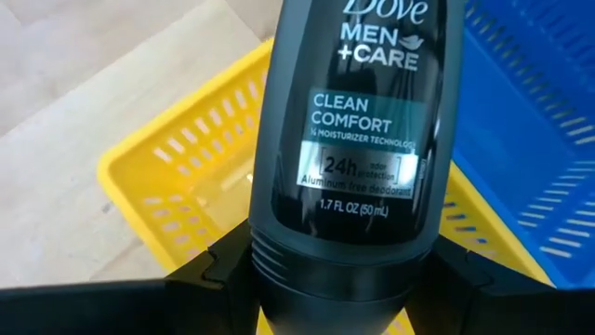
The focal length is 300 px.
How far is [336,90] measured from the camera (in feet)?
0.197

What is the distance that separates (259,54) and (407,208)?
0.308ft

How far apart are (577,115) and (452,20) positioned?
0.177 meters

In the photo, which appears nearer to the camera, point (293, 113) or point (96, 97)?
point (293, 113)

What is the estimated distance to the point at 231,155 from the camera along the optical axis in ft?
0.547

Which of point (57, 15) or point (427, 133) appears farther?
point (57, 15)

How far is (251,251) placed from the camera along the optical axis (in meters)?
0.077

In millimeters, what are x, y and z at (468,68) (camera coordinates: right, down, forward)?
(109, -66, 193)

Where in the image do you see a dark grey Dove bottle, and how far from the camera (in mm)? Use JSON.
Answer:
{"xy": [358, 140], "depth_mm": 60}

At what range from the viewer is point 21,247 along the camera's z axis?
0.157 metres

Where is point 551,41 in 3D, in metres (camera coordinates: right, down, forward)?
(0.138, -0.070, 0.163)

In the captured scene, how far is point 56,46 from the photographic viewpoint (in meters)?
0.172

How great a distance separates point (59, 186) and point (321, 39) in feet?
0.571

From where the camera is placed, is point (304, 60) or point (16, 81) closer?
point (304, 60)

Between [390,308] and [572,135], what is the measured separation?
192 millimetres

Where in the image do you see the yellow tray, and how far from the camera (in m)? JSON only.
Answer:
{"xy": [181, 167], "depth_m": 0.151}

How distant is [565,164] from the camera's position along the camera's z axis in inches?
7.21

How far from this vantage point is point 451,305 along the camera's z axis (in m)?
0.066

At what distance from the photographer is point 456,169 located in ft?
0.412
